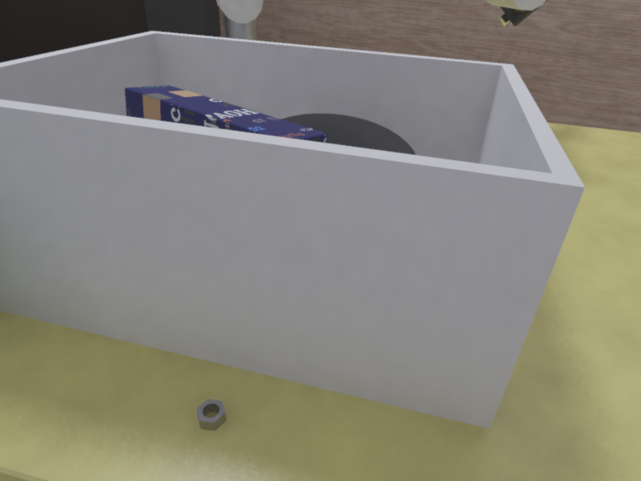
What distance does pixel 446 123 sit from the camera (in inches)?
18.82

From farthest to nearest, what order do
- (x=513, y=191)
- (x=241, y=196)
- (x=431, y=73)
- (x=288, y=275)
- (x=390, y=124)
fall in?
(x=390, y=124) > (x=431, y=73) > (x=288, y=275) > (x=241, y=196) > (x=513, y=191)

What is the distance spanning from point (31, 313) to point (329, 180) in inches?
10.82

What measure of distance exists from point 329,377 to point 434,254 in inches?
4.74

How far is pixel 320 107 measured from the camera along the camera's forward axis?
50.4 centimetres

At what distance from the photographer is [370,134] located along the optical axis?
0.426 m

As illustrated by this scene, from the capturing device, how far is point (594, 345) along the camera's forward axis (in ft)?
1.169

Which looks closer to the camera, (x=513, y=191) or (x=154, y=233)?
(x=513, y=191)

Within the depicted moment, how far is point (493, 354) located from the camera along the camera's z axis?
0.256 m

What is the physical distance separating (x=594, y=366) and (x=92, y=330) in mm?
380

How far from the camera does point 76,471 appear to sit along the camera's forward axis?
25.1cm

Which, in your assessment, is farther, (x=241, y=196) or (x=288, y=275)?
(x=288, y=275)

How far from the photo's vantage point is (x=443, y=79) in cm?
45.7

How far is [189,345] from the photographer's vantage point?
0.321m

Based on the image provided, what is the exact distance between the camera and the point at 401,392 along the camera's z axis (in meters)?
0.290

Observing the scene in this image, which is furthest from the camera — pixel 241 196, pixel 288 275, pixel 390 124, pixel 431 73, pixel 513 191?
pixel 390 124

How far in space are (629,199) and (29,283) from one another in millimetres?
682

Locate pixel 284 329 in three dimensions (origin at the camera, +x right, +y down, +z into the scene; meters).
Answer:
(-0.023, 0.058, 0.289)

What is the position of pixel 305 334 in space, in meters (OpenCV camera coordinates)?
(-0.009, 0.060, 0.286)

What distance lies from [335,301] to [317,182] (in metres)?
0.076

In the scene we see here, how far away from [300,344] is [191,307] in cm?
7.7

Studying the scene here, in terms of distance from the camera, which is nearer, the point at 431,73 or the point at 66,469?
the point at 66,469

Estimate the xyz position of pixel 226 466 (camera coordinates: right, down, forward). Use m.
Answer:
(-0.054, 0.130, 0.258)
